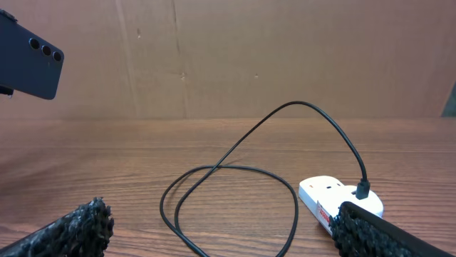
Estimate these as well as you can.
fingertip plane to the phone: 9.0 inches
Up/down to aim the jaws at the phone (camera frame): Up
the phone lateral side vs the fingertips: Left
